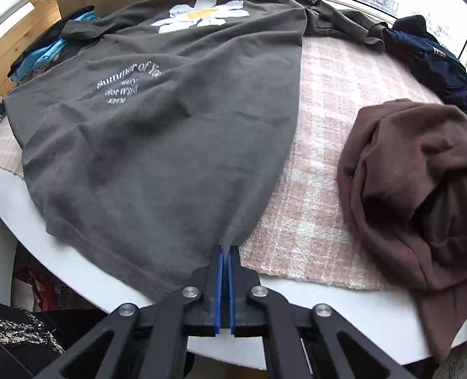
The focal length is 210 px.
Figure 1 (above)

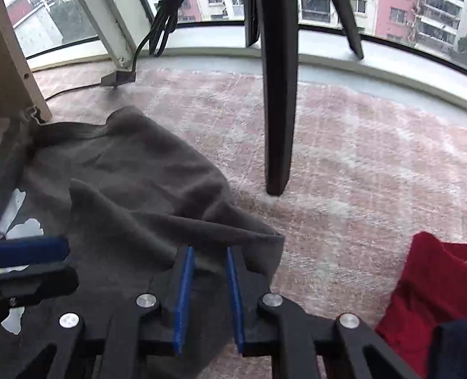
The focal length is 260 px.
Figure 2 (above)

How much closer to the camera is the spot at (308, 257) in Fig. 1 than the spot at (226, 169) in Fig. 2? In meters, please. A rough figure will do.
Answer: 0.05 m
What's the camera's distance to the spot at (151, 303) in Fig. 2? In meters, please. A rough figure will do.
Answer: About 0.07 m
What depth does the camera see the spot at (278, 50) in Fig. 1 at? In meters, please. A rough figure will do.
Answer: About 0.21 m
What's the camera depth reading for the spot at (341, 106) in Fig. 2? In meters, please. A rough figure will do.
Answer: About 0.19 m
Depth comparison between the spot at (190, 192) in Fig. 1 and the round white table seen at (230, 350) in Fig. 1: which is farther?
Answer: The spot at (190, 192) in Fig. 1
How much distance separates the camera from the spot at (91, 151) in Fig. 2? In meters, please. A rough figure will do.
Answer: About 0.20 m
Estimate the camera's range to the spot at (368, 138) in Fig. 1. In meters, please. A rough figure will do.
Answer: About 0.12 m
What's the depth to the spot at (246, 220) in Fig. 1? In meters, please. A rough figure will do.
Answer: About 0.13 m
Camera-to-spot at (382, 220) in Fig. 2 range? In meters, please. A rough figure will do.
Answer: About 0.14 m
